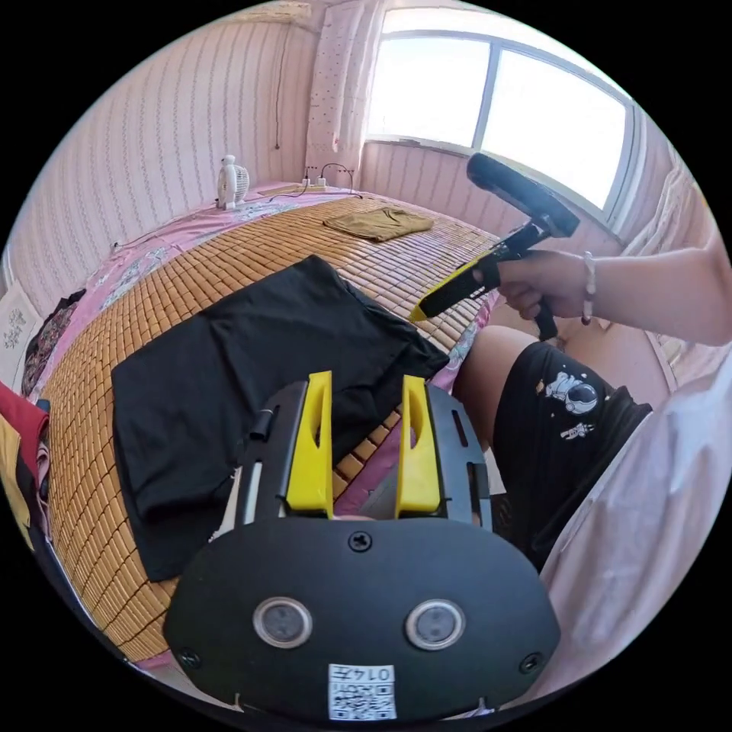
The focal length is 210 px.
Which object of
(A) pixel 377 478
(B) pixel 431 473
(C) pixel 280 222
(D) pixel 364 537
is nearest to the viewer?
(D) pixel 364 537

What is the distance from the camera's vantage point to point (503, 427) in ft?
0.982

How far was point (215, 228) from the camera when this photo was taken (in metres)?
0.680

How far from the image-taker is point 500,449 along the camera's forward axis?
300 millimetres

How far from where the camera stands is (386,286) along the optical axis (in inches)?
17.62

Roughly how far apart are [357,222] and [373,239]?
147mm

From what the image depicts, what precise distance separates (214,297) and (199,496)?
0.417 m

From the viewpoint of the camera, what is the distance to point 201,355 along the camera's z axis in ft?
0.951

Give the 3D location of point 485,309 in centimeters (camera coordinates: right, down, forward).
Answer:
(29.0, -16.1, 47.7)

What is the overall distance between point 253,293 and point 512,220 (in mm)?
1681

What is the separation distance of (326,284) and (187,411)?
337mm

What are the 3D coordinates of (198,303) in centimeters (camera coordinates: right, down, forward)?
(-38.9, -16.0, 38.6)

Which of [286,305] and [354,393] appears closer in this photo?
[354,393]

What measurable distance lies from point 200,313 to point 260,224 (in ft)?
1.885

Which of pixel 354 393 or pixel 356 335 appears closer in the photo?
pixel 354 393

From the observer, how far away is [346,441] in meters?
0.242

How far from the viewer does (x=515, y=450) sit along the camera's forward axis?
10.39 inches

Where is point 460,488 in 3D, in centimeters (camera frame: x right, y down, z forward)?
(3.2, 3.9, 6.4)

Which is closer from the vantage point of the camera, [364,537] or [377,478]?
[364,537]

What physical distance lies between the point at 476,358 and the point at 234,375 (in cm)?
42.1

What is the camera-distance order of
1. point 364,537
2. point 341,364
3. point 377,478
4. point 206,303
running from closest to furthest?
1. point 364,537
2. point 377,478
3. point 341,364
4. point 206,303

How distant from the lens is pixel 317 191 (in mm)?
1056

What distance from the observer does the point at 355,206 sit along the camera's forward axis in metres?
0.858
